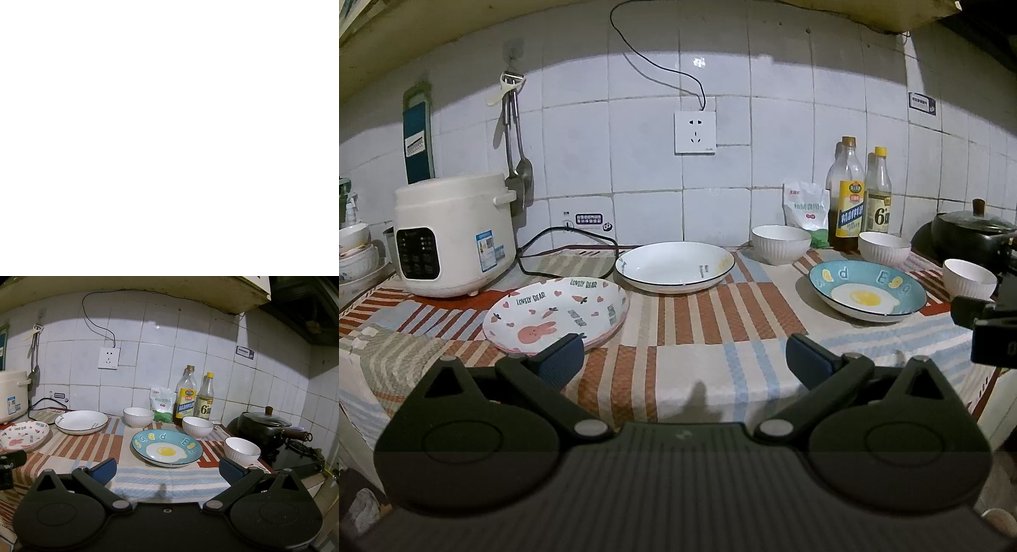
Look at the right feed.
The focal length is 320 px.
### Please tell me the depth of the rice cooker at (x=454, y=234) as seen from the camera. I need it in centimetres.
41.9 centimetres, roughly.

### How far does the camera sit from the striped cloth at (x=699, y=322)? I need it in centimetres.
About 40.9 centimetres from the camera.

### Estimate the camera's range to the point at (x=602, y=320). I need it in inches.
Roughly 16.1 inches.

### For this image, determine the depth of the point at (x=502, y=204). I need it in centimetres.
It's 53.0 centimetres away.

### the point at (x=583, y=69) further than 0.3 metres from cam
yes

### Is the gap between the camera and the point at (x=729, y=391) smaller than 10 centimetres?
no

